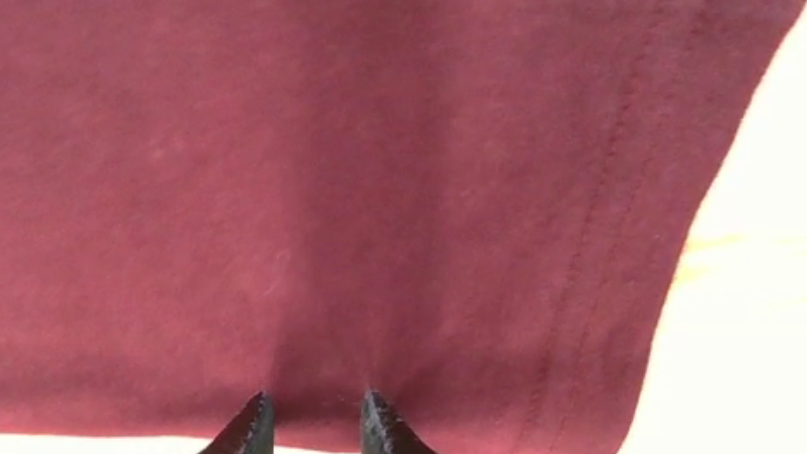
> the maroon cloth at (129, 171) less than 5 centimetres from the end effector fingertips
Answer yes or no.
No
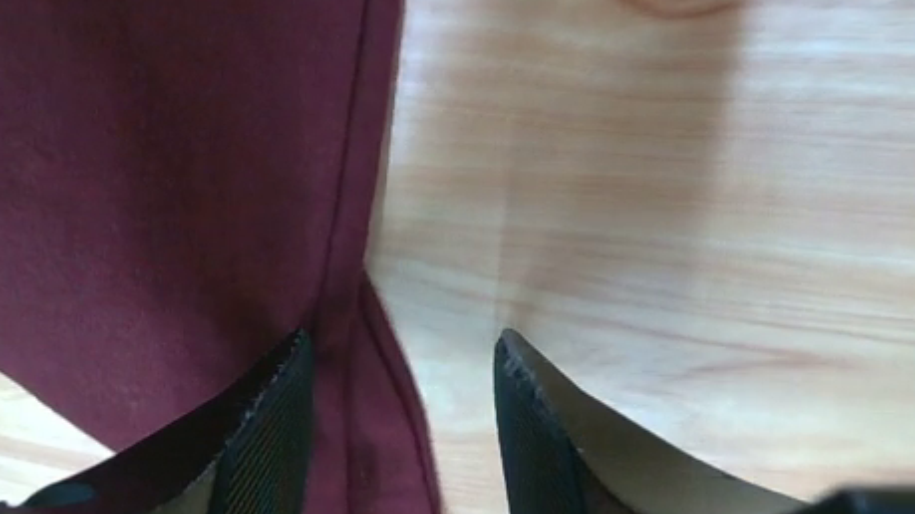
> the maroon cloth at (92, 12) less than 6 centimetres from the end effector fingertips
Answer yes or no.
No
